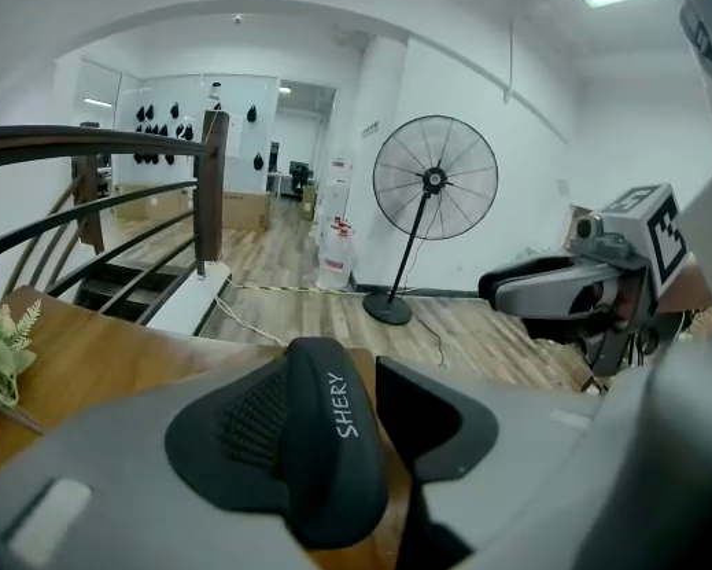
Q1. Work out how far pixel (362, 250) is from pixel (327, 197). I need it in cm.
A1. About 109.0 cm apart.

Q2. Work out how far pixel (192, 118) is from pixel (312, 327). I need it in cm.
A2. About 359.5 cm apart.

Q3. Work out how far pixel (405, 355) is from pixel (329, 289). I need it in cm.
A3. About 84.9 cm apart.

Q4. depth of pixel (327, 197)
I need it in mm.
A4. It's about 2363 mm away.

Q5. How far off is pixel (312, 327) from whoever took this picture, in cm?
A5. 134.8 cm.

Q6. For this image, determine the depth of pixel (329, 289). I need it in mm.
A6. About 1818 mm from the camera.

